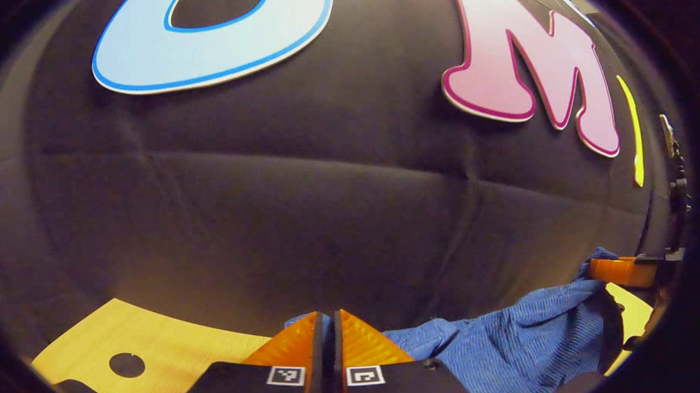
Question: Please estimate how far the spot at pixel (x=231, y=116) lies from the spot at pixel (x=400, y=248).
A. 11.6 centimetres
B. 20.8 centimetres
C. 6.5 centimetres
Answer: B.

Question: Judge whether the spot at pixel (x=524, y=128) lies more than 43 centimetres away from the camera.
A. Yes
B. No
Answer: B.

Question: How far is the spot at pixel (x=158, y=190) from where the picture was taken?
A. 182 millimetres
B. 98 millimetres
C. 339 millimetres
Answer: A.

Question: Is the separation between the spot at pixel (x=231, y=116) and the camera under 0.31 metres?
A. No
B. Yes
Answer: B.

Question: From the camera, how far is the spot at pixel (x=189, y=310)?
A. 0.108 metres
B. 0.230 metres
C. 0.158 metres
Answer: B.

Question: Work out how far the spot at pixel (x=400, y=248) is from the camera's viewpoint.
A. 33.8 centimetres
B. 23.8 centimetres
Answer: B.

